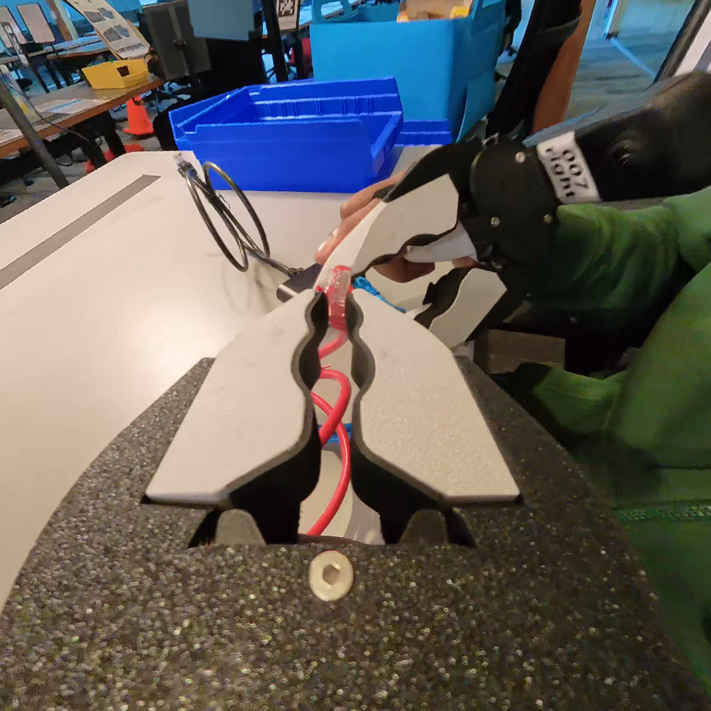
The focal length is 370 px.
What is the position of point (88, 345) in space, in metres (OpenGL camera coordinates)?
(-0.270, 0.013, -0.357)

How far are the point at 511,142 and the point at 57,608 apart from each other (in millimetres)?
249

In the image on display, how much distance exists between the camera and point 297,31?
7.297 feet

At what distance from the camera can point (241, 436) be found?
0.243 ft

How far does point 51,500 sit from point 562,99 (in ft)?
6.099

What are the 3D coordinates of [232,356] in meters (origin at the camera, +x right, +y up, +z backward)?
(-0.032, 0.001, -0.093)

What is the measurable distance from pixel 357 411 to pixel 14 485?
1.052 ft

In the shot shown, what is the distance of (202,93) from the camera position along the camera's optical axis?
1.871 meters

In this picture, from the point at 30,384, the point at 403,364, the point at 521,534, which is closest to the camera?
the point at 521,534

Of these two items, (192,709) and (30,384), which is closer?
(192,709)

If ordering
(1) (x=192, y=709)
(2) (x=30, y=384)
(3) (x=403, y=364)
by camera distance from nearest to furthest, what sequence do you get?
(1) (x=192, y=709)
(3) (x=403, y=364)
(2) (x=30, y=384)

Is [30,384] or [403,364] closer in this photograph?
[403,364]

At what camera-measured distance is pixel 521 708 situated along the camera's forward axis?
0.145ft

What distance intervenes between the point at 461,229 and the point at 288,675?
8.10 inches

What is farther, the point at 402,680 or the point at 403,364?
the point at 403,364

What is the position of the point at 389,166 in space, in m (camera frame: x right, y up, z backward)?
(0.052, 0.307, -0.571)

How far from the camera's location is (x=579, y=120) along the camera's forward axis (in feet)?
0.598

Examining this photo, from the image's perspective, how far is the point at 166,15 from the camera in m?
1.466

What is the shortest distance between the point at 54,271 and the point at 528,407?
1.944 ft

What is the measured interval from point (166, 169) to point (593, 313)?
2.433ft

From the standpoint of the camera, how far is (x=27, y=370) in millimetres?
340

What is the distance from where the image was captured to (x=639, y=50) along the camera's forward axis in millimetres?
3815

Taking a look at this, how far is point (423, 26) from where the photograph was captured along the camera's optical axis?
695mm
